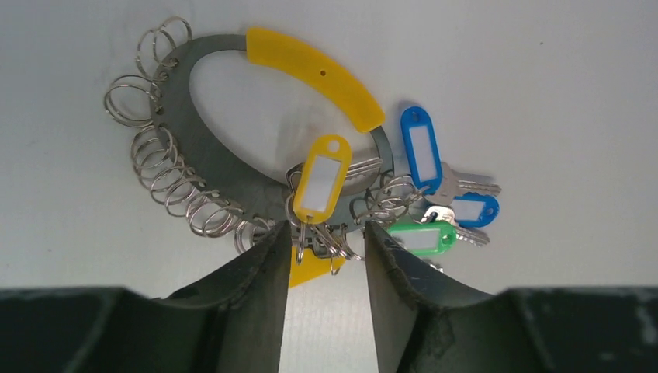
Where would the yellow tag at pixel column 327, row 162 be in the camera's coordinate system (x right, y down, z forward)? Give x, y, z in centimetres.
(-0.2, -1.4, 17.2)

